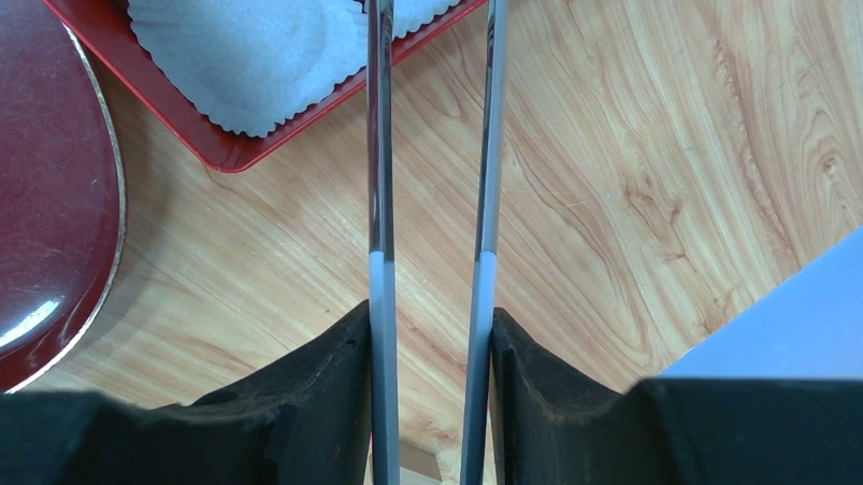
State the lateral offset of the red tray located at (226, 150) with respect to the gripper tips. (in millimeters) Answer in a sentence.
The lateral offset of the red tray located at (226, 150) from the gripper fingertips is 87 millimeters to the left.
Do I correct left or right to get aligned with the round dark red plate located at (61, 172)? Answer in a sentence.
From the hand's current position, the round dark red plate located at (61, 172) is to the left.
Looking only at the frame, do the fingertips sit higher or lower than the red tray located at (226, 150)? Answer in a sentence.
The fingertips are lower in the frame.
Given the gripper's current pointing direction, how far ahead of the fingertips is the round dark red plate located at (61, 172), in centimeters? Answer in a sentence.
The round dark red plate located at (61, 172) lies ahead of the gripper tips, along the gripper axis, by 7.8 centimeters.
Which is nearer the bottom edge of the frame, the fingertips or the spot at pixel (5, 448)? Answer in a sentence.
The spot at pixel (5, 448) is closer to the bottom edge than the fingertips.
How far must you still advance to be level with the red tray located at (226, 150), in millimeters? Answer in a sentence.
Along the tool axis, the red tray located at (226, 150) sits beyond the tool tip by 72 millimeters.
